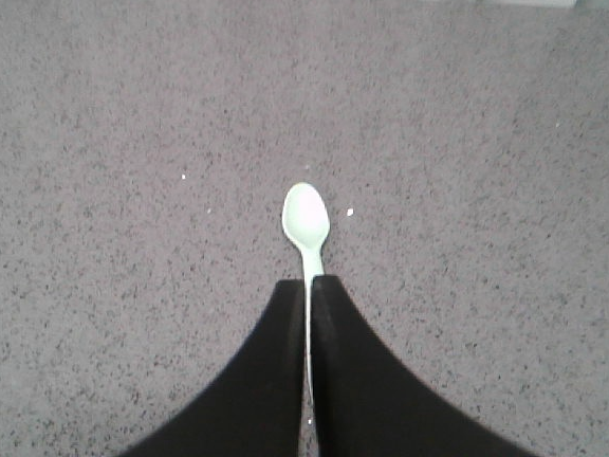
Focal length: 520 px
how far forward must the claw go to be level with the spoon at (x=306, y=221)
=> 0.229 m.
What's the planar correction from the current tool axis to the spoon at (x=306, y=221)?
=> Right 0.005 m / down 0.089 m.
